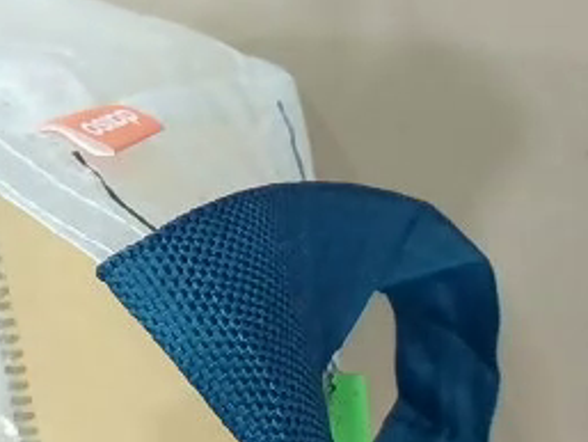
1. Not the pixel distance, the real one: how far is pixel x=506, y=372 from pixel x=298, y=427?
0.300 m.
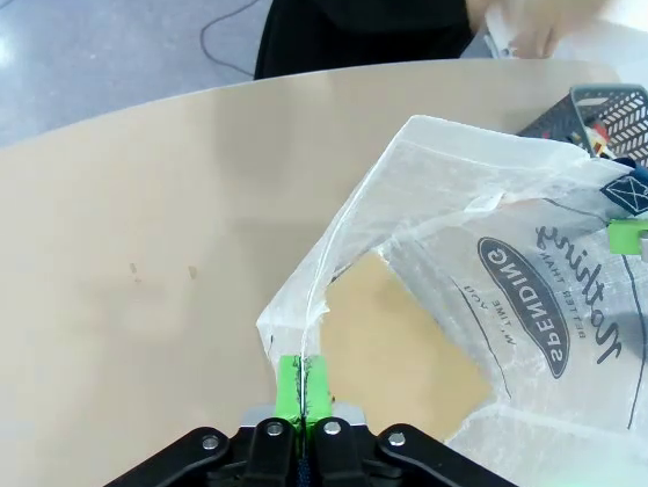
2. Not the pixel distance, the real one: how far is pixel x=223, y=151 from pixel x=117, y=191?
0.120 m.
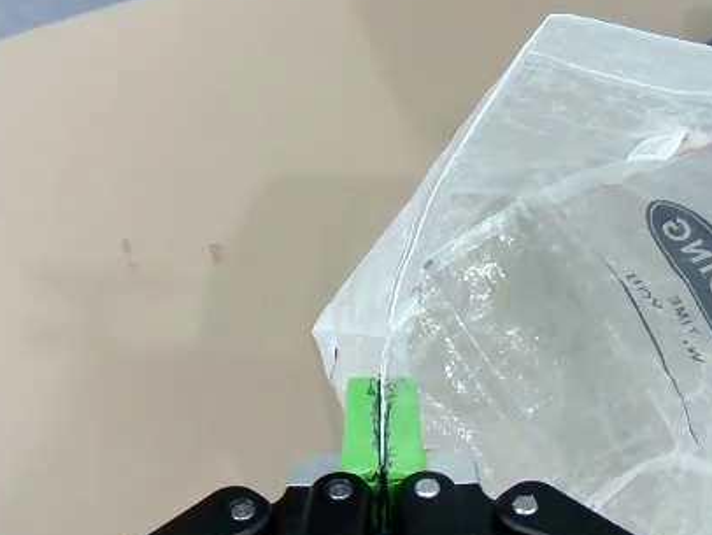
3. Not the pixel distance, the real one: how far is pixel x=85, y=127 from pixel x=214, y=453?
0.238 m.
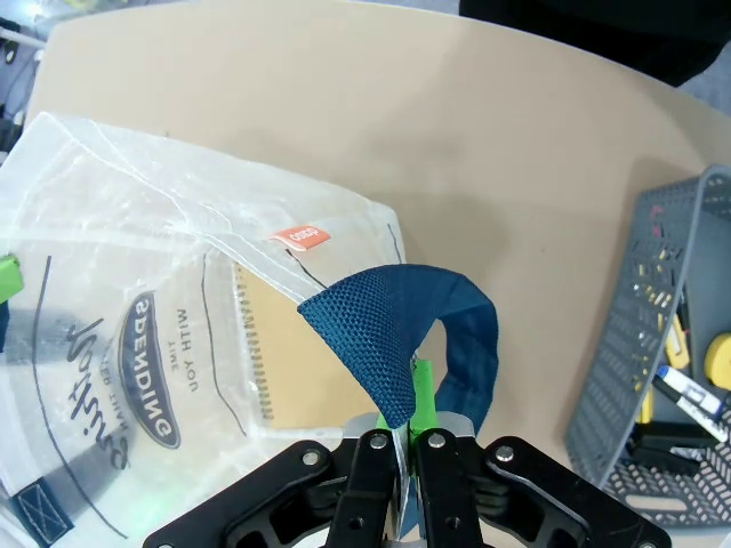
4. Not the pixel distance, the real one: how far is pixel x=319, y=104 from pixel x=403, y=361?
0.362 m.
